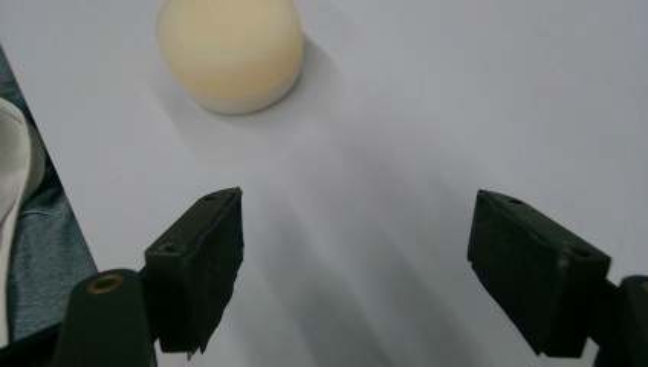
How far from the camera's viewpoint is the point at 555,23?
0.182 metres

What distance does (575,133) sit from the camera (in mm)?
151

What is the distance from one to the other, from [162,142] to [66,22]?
0.393 feet

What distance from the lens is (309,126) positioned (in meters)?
0.160

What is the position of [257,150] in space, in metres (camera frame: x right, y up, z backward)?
(-0.031, 0.015, -0.155)

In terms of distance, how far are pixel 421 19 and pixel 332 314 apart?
0.541 ft

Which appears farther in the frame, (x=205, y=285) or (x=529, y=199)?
(x=529, y=199)

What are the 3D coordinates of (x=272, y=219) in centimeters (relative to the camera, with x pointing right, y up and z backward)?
(-2.1, -1.5, -14.0)

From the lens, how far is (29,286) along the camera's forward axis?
0.218 m

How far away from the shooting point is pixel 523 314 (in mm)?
75

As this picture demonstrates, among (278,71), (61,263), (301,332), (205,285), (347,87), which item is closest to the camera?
(205,285)

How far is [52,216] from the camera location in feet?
0.793

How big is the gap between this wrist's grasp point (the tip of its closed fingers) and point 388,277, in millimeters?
37

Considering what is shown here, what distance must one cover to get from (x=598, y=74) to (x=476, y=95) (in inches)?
2.51

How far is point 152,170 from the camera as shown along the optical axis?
15.4cm

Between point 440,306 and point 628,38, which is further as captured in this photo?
point 628,38

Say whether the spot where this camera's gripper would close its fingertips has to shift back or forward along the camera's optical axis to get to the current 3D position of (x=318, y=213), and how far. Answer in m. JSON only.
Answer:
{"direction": "forward", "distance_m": 0.028}

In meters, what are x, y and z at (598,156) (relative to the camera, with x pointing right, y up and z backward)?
(0.121, 0.012, -0.145)

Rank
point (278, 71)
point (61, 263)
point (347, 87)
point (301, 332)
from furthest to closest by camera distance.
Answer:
1. point (61, 263)
2. point (347, 87)
3. point (278, 71)
4. point (301, 332)

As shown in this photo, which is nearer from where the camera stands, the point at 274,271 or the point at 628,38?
the point at 274,271

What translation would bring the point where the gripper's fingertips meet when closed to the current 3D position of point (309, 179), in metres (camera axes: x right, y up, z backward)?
(-0.015, 0.008, -0.035)

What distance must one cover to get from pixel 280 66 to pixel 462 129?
0.290 ft

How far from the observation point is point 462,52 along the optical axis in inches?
6.92

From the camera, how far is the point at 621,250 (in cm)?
12.8

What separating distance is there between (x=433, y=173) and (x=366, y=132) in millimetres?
36

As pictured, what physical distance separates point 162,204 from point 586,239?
176mm

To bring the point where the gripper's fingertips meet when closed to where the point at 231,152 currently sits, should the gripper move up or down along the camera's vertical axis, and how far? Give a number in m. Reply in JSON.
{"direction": "up", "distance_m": 0.021}
